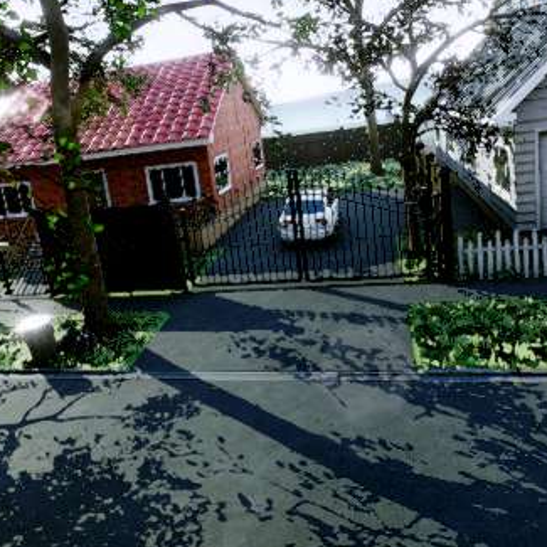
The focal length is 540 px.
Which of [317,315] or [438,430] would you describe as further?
[317,315]

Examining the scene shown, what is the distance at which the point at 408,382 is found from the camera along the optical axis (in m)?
9.28

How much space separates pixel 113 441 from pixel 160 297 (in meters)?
6.28

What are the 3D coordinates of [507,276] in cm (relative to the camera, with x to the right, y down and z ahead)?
(519, 1, 1287)

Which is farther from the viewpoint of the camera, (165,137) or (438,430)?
(165,137)

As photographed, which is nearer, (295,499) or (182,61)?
(295,499)

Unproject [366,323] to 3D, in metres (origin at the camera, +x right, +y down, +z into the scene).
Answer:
(1.82, 0.98, 11.38)

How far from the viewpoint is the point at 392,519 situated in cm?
646

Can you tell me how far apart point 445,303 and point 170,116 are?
12255 mm

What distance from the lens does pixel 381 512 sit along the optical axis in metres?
6.57

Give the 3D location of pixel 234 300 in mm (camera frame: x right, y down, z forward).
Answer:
(-1017, 622, 13410)

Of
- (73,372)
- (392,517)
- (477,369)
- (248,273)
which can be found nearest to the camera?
(392,517)

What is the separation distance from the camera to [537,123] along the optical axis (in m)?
13.5

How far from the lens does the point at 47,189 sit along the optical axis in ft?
66.3

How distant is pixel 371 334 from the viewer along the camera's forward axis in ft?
35.9

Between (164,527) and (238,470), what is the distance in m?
1.27

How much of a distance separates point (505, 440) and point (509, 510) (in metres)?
1.33

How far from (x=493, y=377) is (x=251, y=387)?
390cm

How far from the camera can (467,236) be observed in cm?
1588

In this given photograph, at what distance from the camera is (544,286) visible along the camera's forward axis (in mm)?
12244

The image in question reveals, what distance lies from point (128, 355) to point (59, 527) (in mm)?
4744

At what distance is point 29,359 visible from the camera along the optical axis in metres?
11.4

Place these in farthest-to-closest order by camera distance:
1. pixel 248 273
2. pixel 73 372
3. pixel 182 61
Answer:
pixel 182 61
pixel 248 273
pixel 73 372
